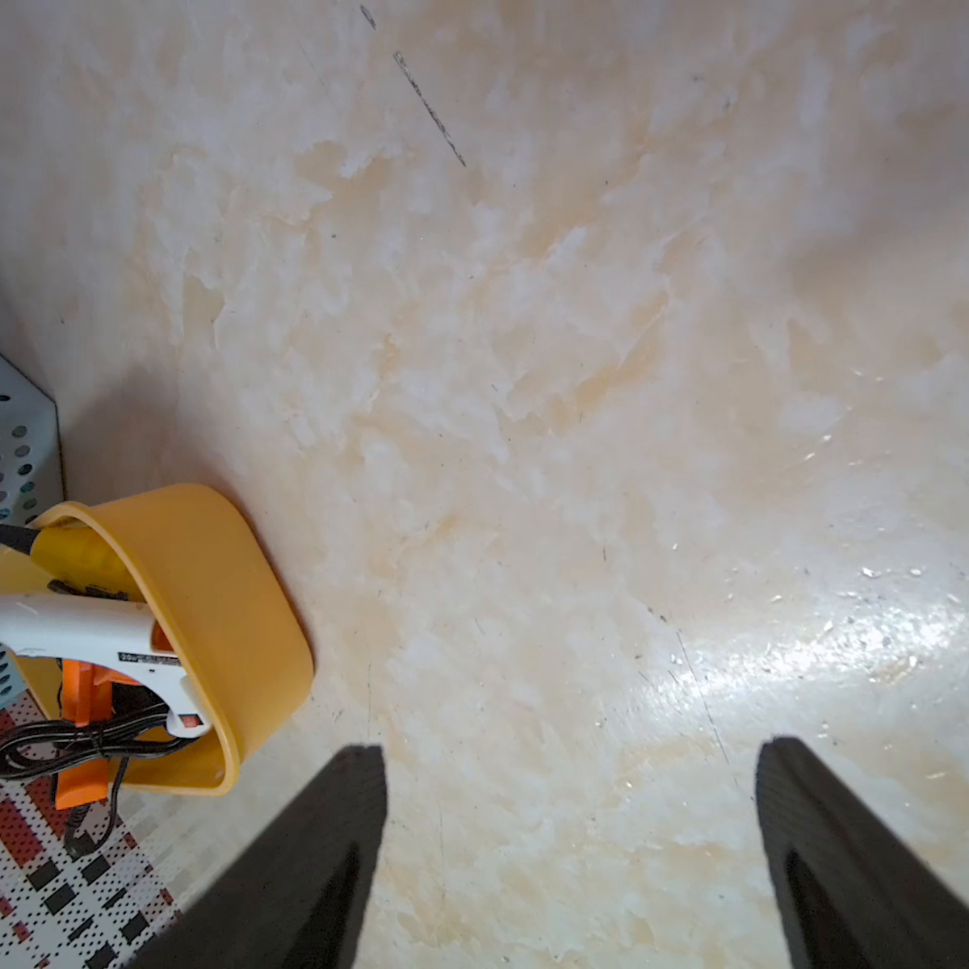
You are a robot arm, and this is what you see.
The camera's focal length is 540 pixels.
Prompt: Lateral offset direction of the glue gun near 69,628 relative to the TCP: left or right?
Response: left

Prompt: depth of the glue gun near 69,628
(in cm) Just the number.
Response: 26.1

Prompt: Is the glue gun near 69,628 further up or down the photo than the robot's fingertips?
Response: up

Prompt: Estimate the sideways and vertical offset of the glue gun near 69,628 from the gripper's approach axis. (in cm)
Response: left: 23.9, down: 8.9

